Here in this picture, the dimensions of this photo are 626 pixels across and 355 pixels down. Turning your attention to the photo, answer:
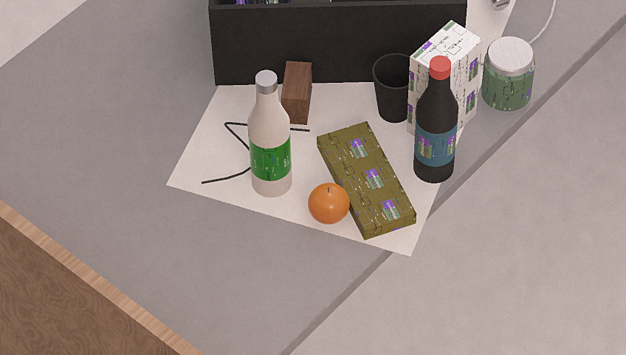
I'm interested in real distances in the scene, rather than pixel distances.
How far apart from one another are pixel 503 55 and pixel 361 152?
0.258m

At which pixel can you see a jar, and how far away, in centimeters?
(508, 74), 250.7 centimeters

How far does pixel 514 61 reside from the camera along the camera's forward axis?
2.511 m

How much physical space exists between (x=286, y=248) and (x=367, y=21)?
36.3cm

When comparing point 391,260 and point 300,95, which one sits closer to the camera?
point 300,95

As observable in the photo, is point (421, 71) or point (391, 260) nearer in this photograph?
point (421, 71)

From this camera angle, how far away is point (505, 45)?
2531mm

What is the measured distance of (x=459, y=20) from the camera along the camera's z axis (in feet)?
8.233

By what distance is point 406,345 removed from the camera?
3.430 metres

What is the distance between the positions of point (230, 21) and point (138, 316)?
0.514 metres

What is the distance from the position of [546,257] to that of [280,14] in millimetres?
1263

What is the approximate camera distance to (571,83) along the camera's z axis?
3853mm

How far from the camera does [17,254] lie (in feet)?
7.767

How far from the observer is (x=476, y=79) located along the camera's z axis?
2500 millimetres

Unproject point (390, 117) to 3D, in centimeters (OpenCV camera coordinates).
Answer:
(11.6, -9.1, 255.3)

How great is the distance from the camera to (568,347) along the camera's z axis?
134.70 inches

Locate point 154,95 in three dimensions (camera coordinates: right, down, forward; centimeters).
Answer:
(-24.4, -12.6, 260.6)

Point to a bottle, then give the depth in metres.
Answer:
(436, 125), 2.387 metres
